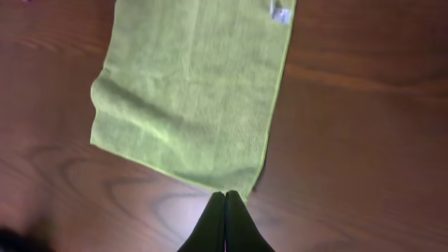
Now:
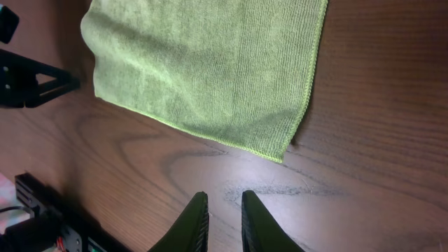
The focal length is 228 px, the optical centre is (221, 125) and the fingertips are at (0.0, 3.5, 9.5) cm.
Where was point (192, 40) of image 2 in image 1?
[187, 114]
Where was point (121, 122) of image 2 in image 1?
[113, 168]
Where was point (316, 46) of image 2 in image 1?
[268, 131]
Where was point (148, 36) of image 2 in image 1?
[151, 105]
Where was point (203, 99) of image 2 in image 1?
[193, 156]
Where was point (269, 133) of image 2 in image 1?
[239, 181]
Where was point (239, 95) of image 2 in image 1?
[219, 155]
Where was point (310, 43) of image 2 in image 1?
[265, 129]
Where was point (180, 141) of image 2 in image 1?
[169, 185]
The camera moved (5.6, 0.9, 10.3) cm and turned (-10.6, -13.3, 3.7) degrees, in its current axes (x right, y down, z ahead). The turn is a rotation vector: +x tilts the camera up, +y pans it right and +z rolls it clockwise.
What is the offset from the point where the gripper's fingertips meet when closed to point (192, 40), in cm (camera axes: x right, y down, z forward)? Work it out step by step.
Match in image 1: (187, 114)
Lens distortion: small
Without the rotation = (187, 114) rotated by (10.6, 13.3, -3.7) degrees = (238, 71)
Parallax in x = 238 - 192 = 46 px
Pixels from centre = 238 - 221 = 17 px
Depth = (focal length * move right - pixels from centre * move ahead) / parallax = (228 * 5.6 - 17 * 10.3) / 46 = (1276.8 - 175.1) / 46 = 1101.7 / 46 = 23.9 cm
Right of the camera = (x - centre x) * depth / focal length = (192 - 221) * 23.9 / 228 = -3.0 cm
Down from the camera = (y - centre y) * depth / focal length = (40 - 125) * 23.9 / 228 = -8.9 cm
Offset = (right, down, depth) - fingertips = (-3.0, -8.9, 23.9) - (0.0, 3.5, 9.5) = (-3.0, -12.4, 14.4) cm
Would closing now pinch that exact spot? no
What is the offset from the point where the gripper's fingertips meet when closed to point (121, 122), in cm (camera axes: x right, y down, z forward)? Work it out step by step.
Match in image 1: (113, 168)
Lens distortion: small
Without the rotation = (113, 168) rotated by (10.6, 13.3, -3.7) degrees = (175, 128)
Parallax in x = 175 - 121 = 54 px
Pixels from centre = 175 - 221 = -46 px
Depth = (focal length * move right - pixels from centre * move ahead) / parallax = (228 * 5.6 - (-46) * 10.3) / 54 = (1276.8 - (-473.8)) / 54 = 1750.6 / 54 = 32.4 cm
Right of the camera: about -14.4 cm
Down from the camera: about -0.3 cm
Offset = (right, down, depth) - fingertips = (-14.4, -0.3, 32.4) - (0.0, 3.5, 9.5) = (-14.4, -3.8, 22.9) cm
Would closing now pinch that exact spot? no
